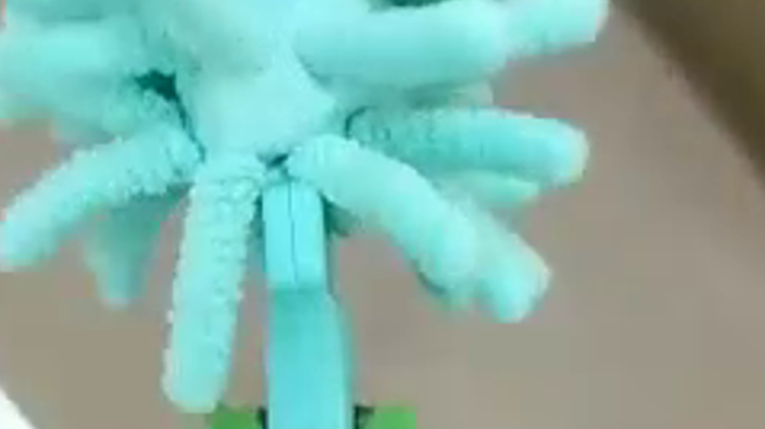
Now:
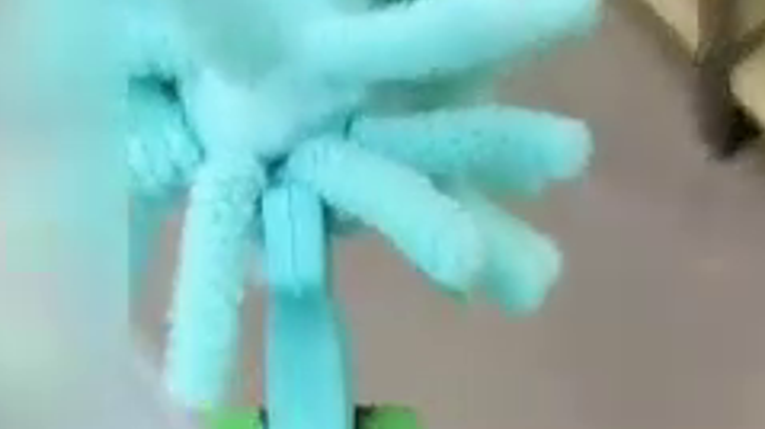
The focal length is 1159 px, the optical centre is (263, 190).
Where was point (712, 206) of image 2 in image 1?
out of view
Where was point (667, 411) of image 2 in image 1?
hidden
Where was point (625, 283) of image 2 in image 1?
hidden
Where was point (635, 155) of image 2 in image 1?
out of view
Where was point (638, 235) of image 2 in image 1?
out of view
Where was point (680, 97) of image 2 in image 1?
out of view
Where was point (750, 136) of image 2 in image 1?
out of view
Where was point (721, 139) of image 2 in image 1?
out of view
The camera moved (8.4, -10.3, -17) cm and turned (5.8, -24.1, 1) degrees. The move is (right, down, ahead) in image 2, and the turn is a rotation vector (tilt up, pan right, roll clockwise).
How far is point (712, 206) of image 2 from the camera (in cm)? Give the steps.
Match in image 1: out of view, so can't triangulate
Estimated depth ~ 72.7 cm
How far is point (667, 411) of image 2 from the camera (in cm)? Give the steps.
Match in image 1: hidden, so can't triangulate
Estimated depth ~ 71.1 cm
